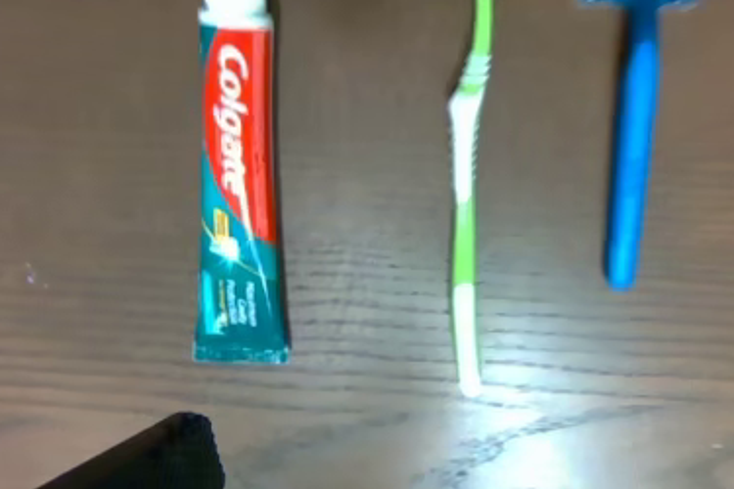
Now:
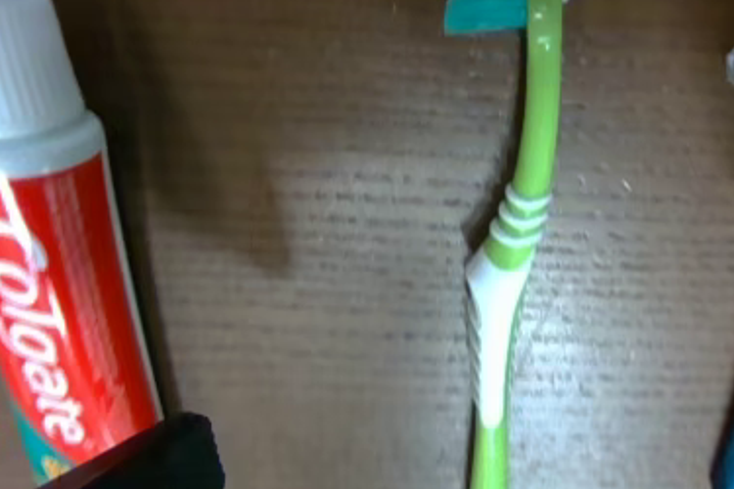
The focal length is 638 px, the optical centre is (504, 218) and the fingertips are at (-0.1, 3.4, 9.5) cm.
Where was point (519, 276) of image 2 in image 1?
[477, 99]
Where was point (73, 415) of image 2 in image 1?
[240, 174]
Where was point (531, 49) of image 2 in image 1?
out of view
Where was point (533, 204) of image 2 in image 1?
[483, 58]
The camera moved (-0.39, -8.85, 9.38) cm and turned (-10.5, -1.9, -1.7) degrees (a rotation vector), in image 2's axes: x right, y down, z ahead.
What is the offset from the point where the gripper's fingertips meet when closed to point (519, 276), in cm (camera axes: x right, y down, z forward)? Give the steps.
Same point in image 1: (477, 99)
Lens distortion: small
Without the rotation = (477, 99) rotated by (10.5, 1.9, 1.7) degrees = (503, -28)
Shift in y = -28 - 276 = -304 px
Pixels from centre = -28 - 218 = -246 px
Depth = (focal length × move down - pixels from centre × move ahead) / shift = (638 × (-8.85) - (-246) × 9.38) / (-304) = (-5646.3 - (-2307.48)) / (-304) = -3338.82 / (-304) = 11.0 cm
Right of the camera = (x - centre x) × depth / focal length = (519 - 504) × 11.0 / 638 = 0.3 cm
Down from the camera = (y - centre y) × depth / focal length = (276 - 218) × 11.0 / 638 = 1.0 cm
Offset = (right, down, depth) - fingertips = (0.3, 1.0, 11.0) - (-0.1, 3.4, 9.5) = (0.4, -2.4, 1.5) cm
Would closing now pinch that exact spot? no
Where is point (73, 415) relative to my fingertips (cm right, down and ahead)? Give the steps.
Same point in image 1: (240, 174)
Lens distortion: small
Without the rotation = (240, 174) rotated by (10.5, 1.9, 1.7) degrees = (260, 47)
Shift in y = 47 - 415 = -368 px
Pixels from centre = 47 - 218 = -171 px
Depth = (focal length × move down - pixels from centre × move ahead) / shift = (638 × (-8.85) - (-171) × 9.38) / (-368) = (-5646.3 - (-1603.98)) / (-368) = -4042.32 / (-368) = 11.0 cm
Right of the camera = (x - centre x) × depth / focal length = (73 - 504) × 11.0 / 638 = -7.4 cm
Down from the camera = (y - centre y) × depth / focal length = (415 - 218) × 11.0 / 638 = 3.4 cm
Offset = (right, down, depth) - fingertips = (-7.4, 3.4, 11.0) - (-0.1, 3.4, 9.5) = (-7.3, 0.0, 1.5) cm
Would closing now pinch that exact spot? no
